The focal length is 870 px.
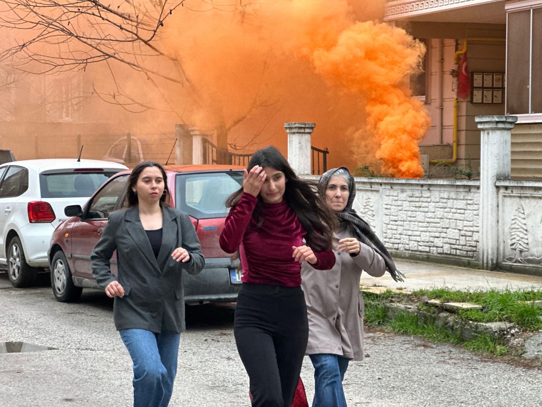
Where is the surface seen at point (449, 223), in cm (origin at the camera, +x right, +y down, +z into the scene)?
(253, 28, 1231)

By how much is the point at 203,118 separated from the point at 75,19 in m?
7.19

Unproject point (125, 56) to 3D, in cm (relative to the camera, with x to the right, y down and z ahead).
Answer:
(-433, -437, 2583)

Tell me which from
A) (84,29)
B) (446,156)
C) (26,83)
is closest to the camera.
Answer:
(446,156)

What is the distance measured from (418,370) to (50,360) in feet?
9.97

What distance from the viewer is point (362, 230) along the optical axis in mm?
4784

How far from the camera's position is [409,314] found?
28.4ft

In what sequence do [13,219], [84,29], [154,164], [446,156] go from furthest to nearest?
[84,29] → [446,156] → [13,219] → [154,164]

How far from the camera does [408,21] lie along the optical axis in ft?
59.9

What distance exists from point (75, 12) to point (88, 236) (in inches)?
426

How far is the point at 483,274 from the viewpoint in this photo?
36.5 feet

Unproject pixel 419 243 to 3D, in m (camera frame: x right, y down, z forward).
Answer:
(2.20, 0.59, 12.84)

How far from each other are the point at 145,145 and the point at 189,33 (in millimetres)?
6141

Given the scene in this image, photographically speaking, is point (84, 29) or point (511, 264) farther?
point (84, 29)

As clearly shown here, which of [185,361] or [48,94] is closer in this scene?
[185,361]

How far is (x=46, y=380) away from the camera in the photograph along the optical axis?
651 centimetres

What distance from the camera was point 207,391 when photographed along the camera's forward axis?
6215 millimetres

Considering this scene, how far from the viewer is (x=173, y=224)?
4796 mm

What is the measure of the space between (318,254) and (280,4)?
50.8 ft

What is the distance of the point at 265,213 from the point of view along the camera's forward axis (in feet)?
13.6

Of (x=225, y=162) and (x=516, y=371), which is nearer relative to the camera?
(x=516, y=371)

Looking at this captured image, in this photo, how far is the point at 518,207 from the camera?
11230mm

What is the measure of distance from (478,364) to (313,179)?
862 centimetres
